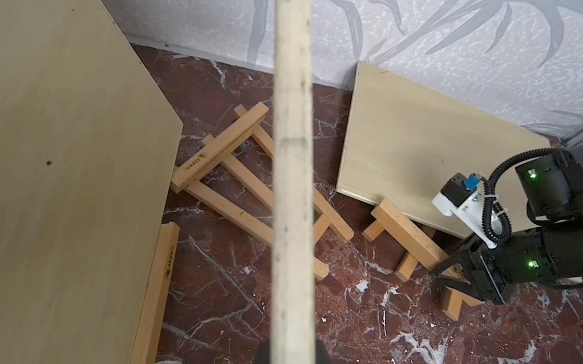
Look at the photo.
How far back is the point at (x=344, y=38) relative to the loose slat at (x=153, y=316), as seen by the camera?
(a) 26.0 centimeters
(b) 7.9 centimeters
(c) 47.1 centimeters
(d) 14.4 centimeters
Answer:
(a)
Camera-to-point at (x=84, y=322) range?
(a) 75.3 centimeters
(b) 16.6 centimeters
(c) 27.4 centimeters
(d) 45.5 centimeters
Answer:
(c)
Compute the depth of the point at (x=41, y=269) in camera coordinates.
(a) 23.6 centimeters
(b) 37.0 centimeters
(c) 57.9 centimeters
Answer:
(a)
Which lies at the greater depth: the point at (x=119, y=262) or the point at (x=430, y=195)?
(a) the point at (x=430, y=195)
(b) the point at (x=119, y=262)
Answer:
(a)
Please determine how far apart the loose slat at (x=153, y=316) and the point at (x=430, y=195) are.
(a) 43.7 centimeters
(b) 22.7 centimeters
Answer:
(a)
How far is the point at (x=149, y=253) away from the point at (x=344, y=38)?
(a) 32.2 centimeters
(b) 48.1 centimeters
Answer:
(b)
How far off is the point at (x=149, y=253) from whoever took this picture?
(a) 70.8 centimeters
(b) 260.0 centimeters
(c) 36.9 centimeters
(d) 135.6 centimeters
Answer:
(c)
